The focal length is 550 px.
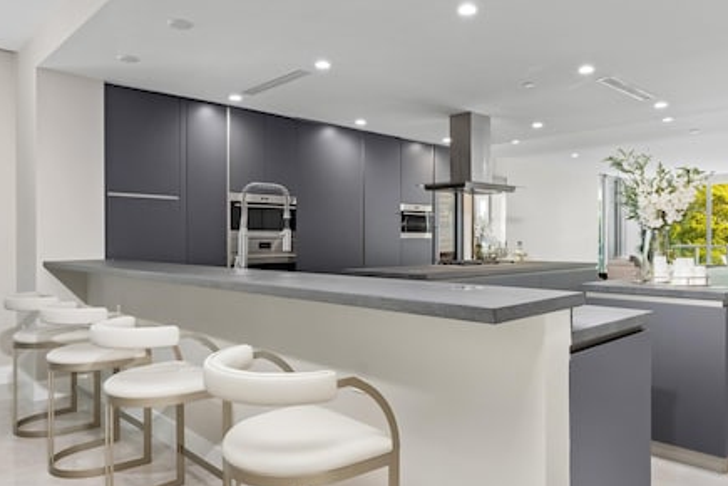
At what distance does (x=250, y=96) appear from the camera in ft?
15.8

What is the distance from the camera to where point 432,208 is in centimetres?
691

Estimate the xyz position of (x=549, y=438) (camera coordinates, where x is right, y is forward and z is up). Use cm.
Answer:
(51, 145, -53)

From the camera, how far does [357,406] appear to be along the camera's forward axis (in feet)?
6.62

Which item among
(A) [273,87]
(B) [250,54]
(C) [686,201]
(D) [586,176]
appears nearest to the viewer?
(C) [686,201]

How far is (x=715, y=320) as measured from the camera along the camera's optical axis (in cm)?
259

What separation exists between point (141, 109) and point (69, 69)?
61 cm

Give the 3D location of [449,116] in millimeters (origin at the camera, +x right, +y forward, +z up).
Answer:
(855, 5371, 1246)

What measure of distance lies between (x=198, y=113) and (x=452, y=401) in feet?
13.4

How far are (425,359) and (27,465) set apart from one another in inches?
95.8

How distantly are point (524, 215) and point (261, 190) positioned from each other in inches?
206

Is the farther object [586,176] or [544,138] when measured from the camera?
[586,176]

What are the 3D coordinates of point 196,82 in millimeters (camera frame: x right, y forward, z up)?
(-1288, 4410, 1244)

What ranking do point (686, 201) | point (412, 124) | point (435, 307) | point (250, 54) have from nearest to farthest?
point (435, 307) → point (686, 201) → point (250, 54) → point (412, 124)

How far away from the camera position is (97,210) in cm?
438

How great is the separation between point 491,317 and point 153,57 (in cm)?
338

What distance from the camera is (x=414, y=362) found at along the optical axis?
178 cm

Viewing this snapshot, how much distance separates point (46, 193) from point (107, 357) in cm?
187

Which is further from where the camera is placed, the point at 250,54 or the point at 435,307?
the point at 250,54

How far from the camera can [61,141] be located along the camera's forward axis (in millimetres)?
4199

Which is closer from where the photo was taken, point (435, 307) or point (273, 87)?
point (435, 307)

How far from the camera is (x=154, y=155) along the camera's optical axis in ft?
15.5

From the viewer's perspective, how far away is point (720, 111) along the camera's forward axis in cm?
510
